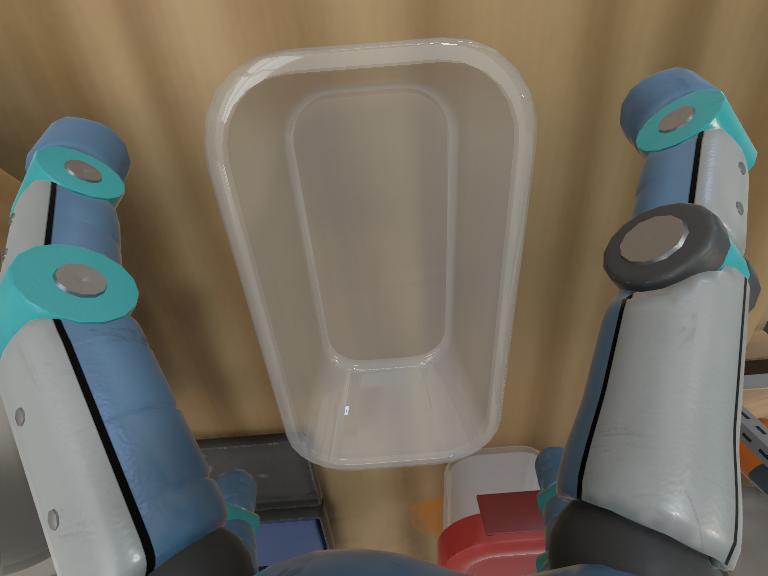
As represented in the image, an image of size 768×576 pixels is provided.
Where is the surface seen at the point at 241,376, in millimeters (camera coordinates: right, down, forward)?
(-83, 51, 220)

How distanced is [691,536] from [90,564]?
5.8 cm

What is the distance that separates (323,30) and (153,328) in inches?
6.49

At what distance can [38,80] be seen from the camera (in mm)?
143

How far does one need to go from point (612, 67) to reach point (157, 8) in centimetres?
17.0

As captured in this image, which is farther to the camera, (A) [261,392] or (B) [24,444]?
(A) [261,392]

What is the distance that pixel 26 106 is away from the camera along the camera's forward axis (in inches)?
5.78

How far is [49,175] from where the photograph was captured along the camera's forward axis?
6.3 cm

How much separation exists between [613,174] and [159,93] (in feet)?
0.629

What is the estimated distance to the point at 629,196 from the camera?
17.4cm

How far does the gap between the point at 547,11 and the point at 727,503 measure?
0.525 feet

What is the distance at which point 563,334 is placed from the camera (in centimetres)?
21.3

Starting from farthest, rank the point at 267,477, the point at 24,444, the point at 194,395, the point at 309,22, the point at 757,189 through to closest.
the point at 267,477
the point at 194,395
the point at 757,189
the point at 309,22
the point at 24,444

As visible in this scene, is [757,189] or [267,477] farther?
[267,477]

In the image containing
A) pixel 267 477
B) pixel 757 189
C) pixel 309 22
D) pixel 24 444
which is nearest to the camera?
pixel 24 444

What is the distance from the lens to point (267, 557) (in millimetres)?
295

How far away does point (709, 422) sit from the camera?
0.041 metres

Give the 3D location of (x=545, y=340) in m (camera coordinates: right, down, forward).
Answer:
(0.092, 0.030, 0.215)

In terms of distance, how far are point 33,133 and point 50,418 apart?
169mm

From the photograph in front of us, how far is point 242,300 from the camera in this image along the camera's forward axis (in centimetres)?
19.4

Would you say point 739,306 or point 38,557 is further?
point 38,557

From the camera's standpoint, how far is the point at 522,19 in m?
0.139

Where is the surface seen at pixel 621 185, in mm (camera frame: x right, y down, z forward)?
(108, -46, 172)
